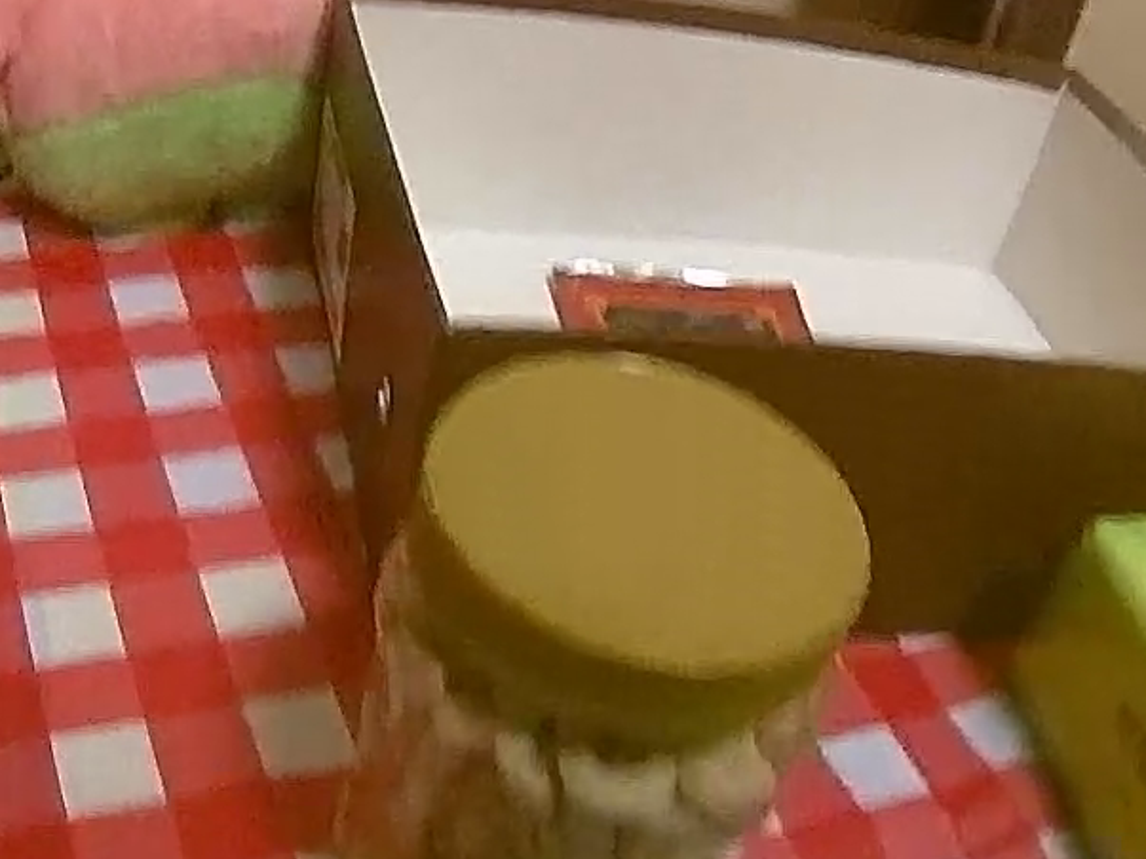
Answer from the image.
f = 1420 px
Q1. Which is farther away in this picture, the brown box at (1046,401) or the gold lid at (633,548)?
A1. brown box

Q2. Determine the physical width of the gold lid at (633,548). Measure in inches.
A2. 3.4

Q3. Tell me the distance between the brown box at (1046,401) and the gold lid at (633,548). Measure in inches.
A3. 7.5

